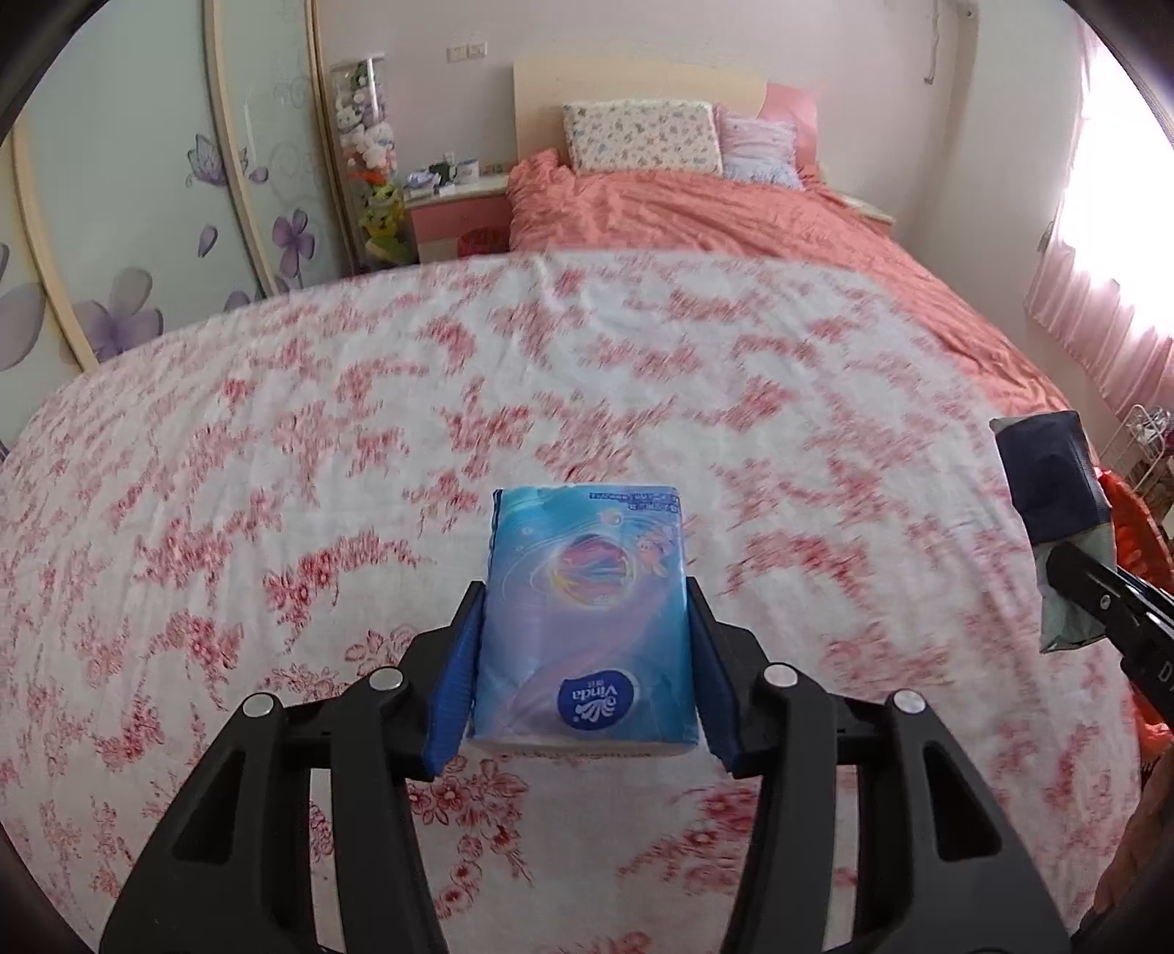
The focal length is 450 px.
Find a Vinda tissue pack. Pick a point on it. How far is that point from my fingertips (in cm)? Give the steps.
Where the fingertips would meet: pixel (584, 597), depth ≈ 13.1 cm
Vinda tissue pack: pixel (584, 610), depth ≈ 10.3 cm
Ahead = object depth − fingertip depth = 10.3 − 13.1 = -2.8 cm
Right of the fingertips ≈ 0.0 cm
Down from the fingertips ≈ -0.4 cm
Distance = √(ahead² + right² + down²) = √((-2.8)² + 0.0² + (-0.4)²) = 2.8 cm
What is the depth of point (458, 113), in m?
1.490
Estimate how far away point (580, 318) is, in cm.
27.7
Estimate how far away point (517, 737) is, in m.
0.086
